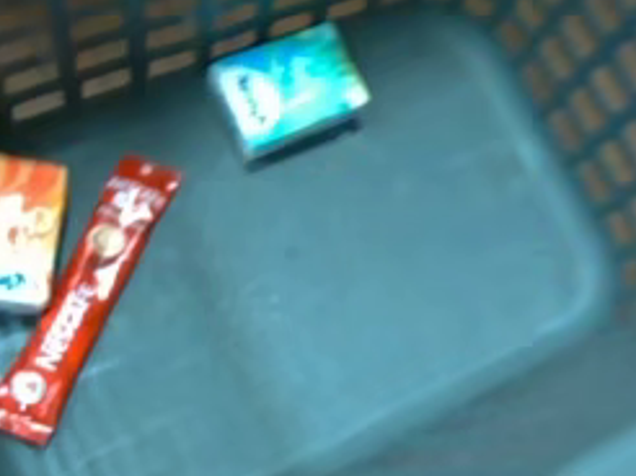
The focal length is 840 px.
is the teal packet thinner than 18 cm across

yes

What's the as-the-crow-flies distance from the orange box at (9, 190) to the red bar-shaped wrapper at (24, 404)?

10 cm

